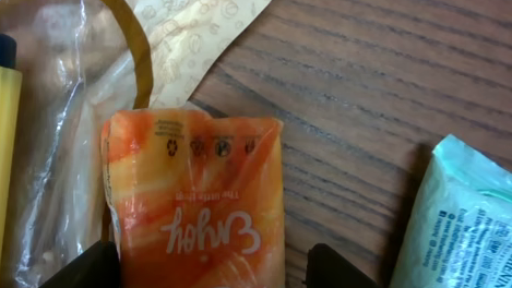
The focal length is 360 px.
1. Relative to the TCP, is the tan paper snack pouch @ [123, 10] off to the right? (yes/no)
No.
2. Figure out the distance from the fingertips to the orange sachet @ [193, 166]. [centimeters] Tell me briefly.
The orange sachet @ [193, 166] is 2.8 cm away.
3. tcp to the tan paper snack pouch @ [123, 10] along the approach axis, how far
[centimeters] Tell me briefly.
The tan paper snack pouch @ [123, 10]: 3.1 cm.
4. I need the distance between the fingertips and the teal packet @ [479, 278]. [centimeters] Tell me briefly.
Roughly 7.3 cm.
